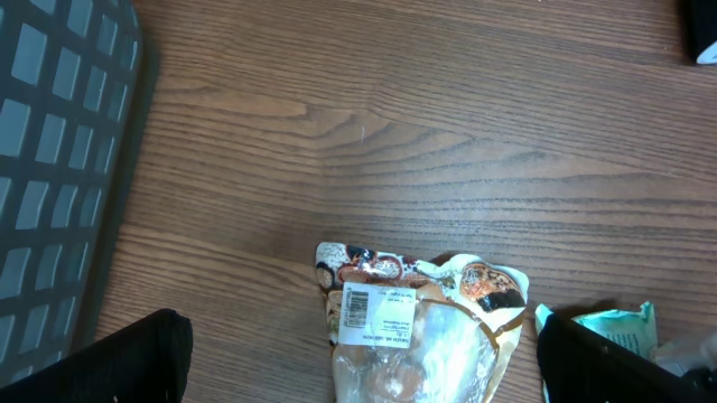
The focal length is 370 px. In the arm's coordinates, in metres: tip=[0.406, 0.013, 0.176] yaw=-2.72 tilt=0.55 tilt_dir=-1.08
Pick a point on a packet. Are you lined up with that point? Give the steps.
Packet: at (424, 318)
Going straight down, the gripper lands at: (367, 272)
Error right in the image ~ 0.038 m
Error up in the image ~ -0.032 m
Image right, in the arm's axes = (cos(yaw), sin(yaw)) = (cos(-2.72), sin(-2.72)) = (-0.912, -0.409)
Image up, in the arm's axes = (-sin(yaw), cos(yaw)) = (0.409, -0.912)
Move = error right * image right + error up * image up = 0.038 * (-0.912, -0.409) + (-0.032) * (0.409, -0.912) = (-0.048, 0.014) m
New position = tip + move = (0.406, 0.013) + (-0.048, 0.014) = (0.358, 0.027) m
Length of the move = sqrt((-0.048)**2 + 0.014**2) = 0.050 m
Lined up (within 0.02 m)? 0.050 >= 0.02, so no
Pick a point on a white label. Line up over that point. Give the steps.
White label: at (376, 307)
Going straight down, the gripper lands at: (367, 272)
Error right in the image ~ 0.007 m
Error up in the image ~ -0.022 m
Image right, in the arm's axes = (cos(yaw), sin(yaw)) = (cos(-2.72), sin(-2.72)) = (-0.912, -0.409)
Image up, in the arm's axes = (-sin(yaw), cos(yaw)) = (0.409, -0.912)
Move = error right * image right + error up * image up = 0.007 * (-0.912, -0.409) + (-0.022) * (0.409, -0.912) = (-0.015, 0.017) m
New position = tip + move = (0.406, 0.013) + (-0.015, 0.017) = (0.391, 0.030) m
Length of the move = sqrt((-0.015)**2 + 0.017**2) = 0.023 m
Lined up before moving (within 0.02 m)? 0.023 >= 0.02, so no
